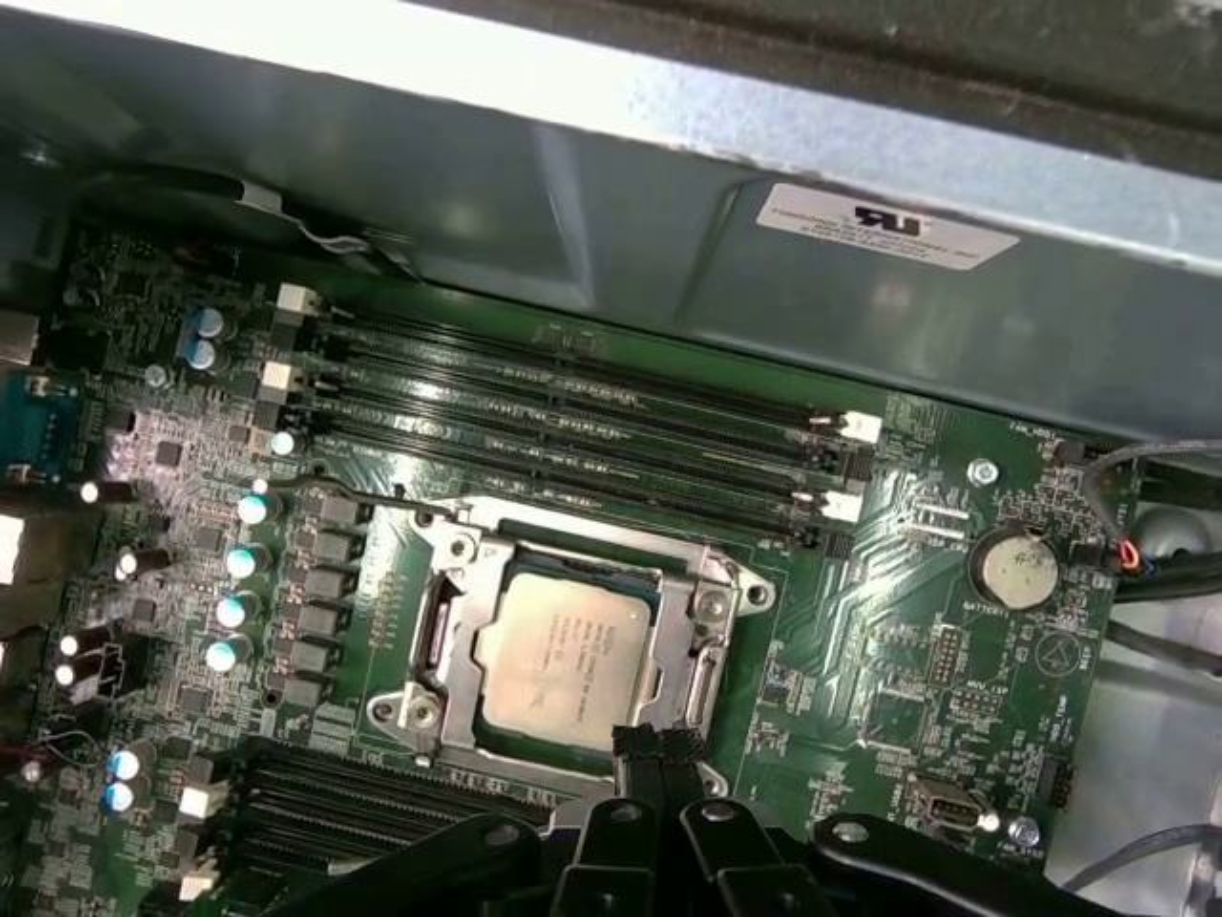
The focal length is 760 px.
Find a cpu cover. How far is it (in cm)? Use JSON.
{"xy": [445, 639], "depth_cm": 20.3}
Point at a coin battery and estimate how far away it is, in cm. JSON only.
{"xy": [1007, 570], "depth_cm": 20.0}
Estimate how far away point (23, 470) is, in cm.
20.4
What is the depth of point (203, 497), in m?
0.211
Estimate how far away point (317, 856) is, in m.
0.207
